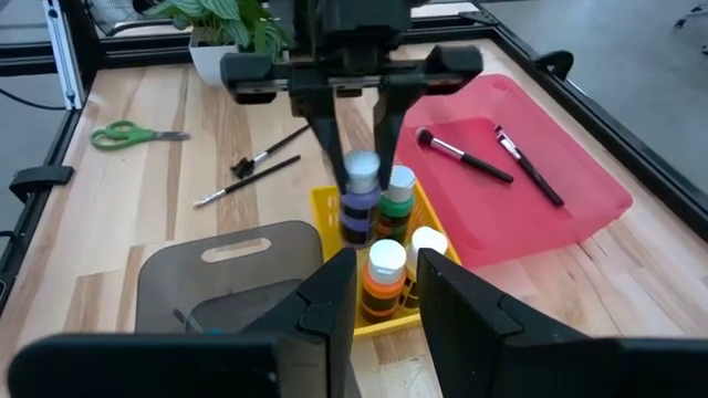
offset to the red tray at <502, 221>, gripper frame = 16.1 cm to the right, then 11.5 cm down, then 28.7 cm forward
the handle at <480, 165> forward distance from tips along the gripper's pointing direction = 35.5 cm
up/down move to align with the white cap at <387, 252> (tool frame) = 7.2 cm down
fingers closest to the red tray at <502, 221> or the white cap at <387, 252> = the white cap
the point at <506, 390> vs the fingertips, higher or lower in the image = lower
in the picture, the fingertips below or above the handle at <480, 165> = below
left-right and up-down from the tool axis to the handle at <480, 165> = 15.1 cm to the right, then 6.6 cm down
